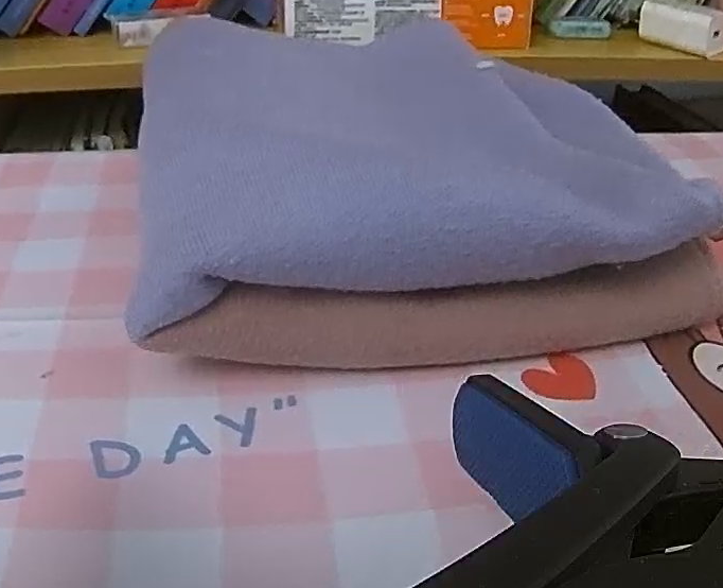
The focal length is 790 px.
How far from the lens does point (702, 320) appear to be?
0.863ft

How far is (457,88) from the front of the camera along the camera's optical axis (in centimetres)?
30.0

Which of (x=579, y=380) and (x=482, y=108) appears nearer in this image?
(x=579, y=380)

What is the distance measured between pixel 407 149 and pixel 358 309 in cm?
5.4

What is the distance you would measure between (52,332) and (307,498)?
111 millimetres

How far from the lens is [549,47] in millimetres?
448

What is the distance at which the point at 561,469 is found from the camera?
0.110 meters

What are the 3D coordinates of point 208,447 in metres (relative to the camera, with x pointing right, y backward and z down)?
(-0.041, -0.212, 0.042)

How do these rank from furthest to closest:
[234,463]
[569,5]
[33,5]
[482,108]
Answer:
[569,5]
[33,5]
[482,108]
[234,463]

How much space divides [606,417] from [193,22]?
0.907ft

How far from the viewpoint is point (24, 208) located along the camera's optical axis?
12.79 inches

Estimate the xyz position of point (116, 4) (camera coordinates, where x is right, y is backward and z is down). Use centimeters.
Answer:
(-14.2, -42.9, -17.1)

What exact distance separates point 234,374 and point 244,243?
0.169 ft

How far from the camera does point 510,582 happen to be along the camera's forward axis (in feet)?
0.236

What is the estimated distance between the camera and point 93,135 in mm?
459

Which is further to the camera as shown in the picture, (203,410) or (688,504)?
(203,410)

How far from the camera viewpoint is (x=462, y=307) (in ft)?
0.761
